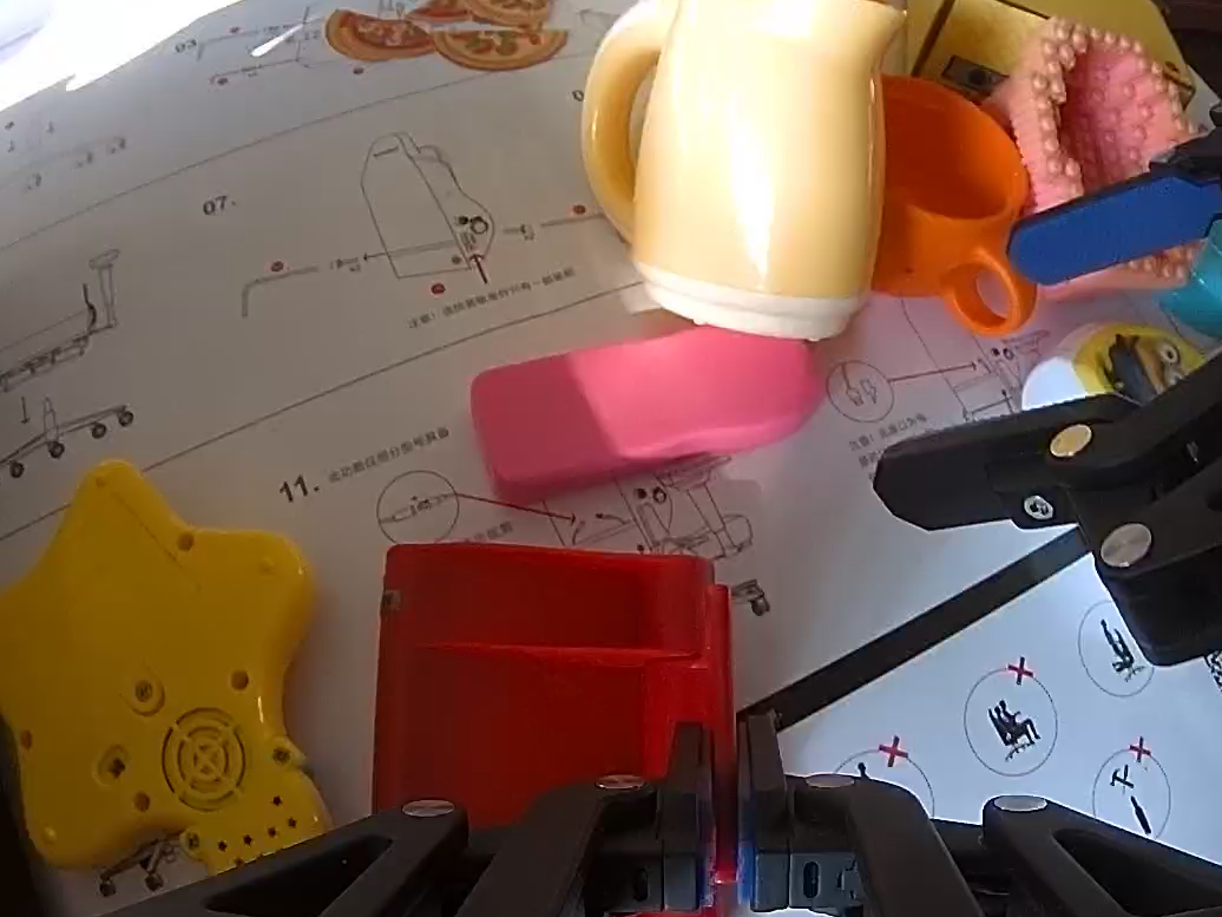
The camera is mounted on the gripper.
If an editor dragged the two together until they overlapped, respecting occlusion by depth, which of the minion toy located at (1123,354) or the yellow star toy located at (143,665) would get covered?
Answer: the minion toy
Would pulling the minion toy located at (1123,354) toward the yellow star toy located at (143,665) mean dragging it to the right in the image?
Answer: no
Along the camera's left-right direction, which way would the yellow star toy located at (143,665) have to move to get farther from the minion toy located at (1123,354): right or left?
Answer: left
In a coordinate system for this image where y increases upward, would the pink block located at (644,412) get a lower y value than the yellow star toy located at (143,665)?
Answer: no
